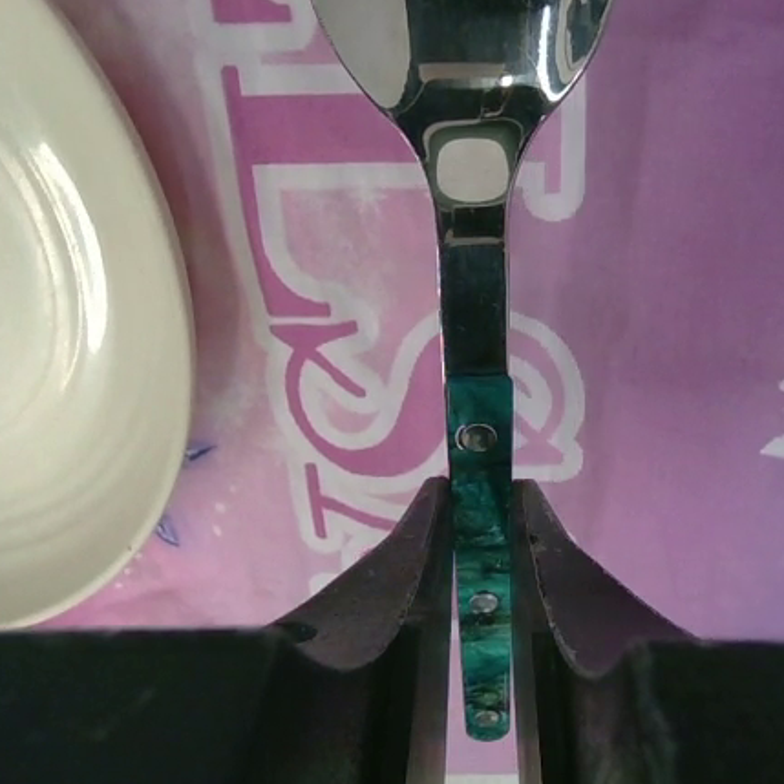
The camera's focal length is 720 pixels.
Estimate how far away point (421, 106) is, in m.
0.10
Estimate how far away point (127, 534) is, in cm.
17.7
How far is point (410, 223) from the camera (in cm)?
15.6
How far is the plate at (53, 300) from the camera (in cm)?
16.8
